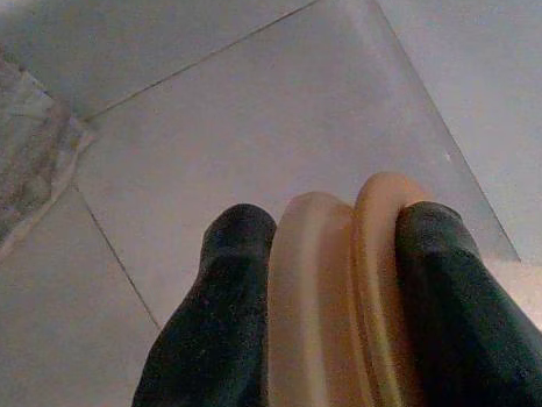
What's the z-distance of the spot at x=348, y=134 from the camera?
68 centimeters
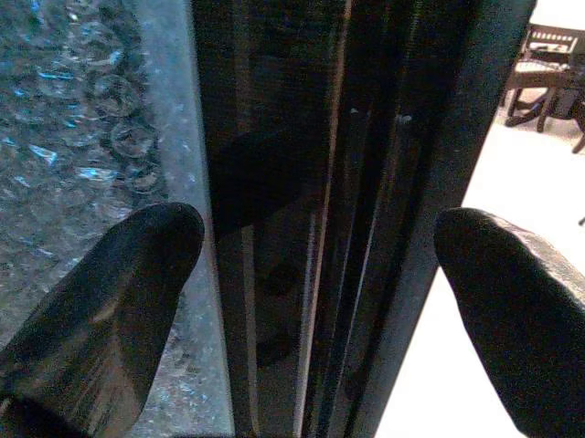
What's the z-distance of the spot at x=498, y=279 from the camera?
7 centimeters
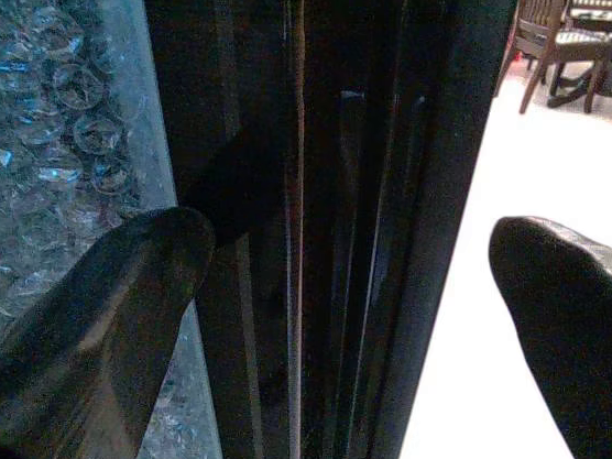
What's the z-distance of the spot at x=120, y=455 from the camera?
6 centimeters
